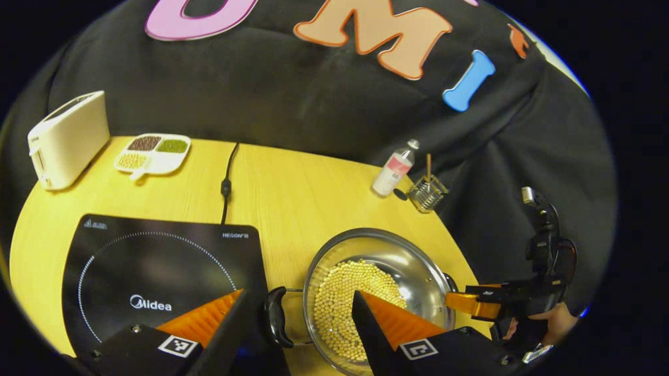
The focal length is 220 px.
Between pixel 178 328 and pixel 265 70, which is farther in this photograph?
pixel 265 70

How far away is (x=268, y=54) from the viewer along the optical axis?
0.33 m

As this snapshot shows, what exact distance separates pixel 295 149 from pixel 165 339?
54.5 centimetres

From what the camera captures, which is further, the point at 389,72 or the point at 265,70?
the point at 389,72

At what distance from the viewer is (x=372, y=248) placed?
1.010 feet

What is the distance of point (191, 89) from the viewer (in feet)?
1.06

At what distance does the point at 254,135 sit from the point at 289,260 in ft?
1.16

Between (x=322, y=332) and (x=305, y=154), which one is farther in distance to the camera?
(x=305, y=154)

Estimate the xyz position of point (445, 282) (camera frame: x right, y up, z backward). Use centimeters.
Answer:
(18.9, -16.6, -28.1)

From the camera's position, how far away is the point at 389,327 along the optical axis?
0.09 m

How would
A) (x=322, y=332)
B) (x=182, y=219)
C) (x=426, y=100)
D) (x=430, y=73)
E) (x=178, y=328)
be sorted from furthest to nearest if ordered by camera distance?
(x=426, y=100), (x=430, y=73), (x=182, y=219), (x=322, y=332), (x=178, y=328)

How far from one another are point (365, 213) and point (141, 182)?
1.550 feet

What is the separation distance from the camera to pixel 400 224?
1.660ft

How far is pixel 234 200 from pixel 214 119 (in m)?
0.24

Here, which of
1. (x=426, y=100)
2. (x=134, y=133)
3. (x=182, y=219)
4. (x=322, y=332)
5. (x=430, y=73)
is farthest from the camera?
(x=426, y=100)

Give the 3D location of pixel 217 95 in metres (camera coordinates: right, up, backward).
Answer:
(-0.238, 0.234, -0.362)

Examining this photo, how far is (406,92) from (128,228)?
0.64 m

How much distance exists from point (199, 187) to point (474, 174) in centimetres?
100.9

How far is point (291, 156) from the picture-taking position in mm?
529

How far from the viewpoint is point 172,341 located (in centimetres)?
4.5

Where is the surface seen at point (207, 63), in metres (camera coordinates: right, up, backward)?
(-0.233, 0.295, -0.295)

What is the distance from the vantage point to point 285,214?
0.37m

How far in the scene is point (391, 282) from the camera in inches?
11.77
